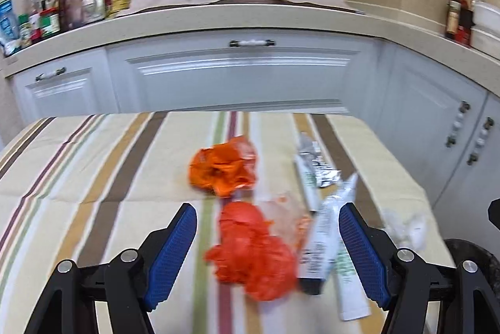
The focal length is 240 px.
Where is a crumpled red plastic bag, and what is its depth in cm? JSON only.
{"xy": [256, 257], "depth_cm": 15.4}
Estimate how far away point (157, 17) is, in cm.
47.7
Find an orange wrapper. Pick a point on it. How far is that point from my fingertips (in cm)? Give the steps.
Where the fingertips would meet: pixel (268, 209), depth ≈ 13.1 cm
Orange wrapper: pixel (225, 169), depth ≈ 22.8 cm
Forward = object depth − fingertip depth = 22.8 − 13.1 = 9.7 cm
Right of the fingertips ≈ -4.1 cm
Down from the fingertips ≈ -1.2 cm
Distance = √(forward² + right² + down²) = √(9.7² + (-4.1)² + (-1.2)²) = 10.6 cm
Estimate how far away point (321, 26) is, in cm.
58.3
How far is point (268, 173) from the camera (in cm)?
29.3
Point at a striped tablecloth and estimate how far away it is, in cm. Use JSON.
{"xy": [72, 175], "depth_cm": 26.1}
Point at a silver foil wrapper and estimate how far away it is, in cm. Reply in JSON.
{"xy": [317, 161], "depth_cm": 28.8}
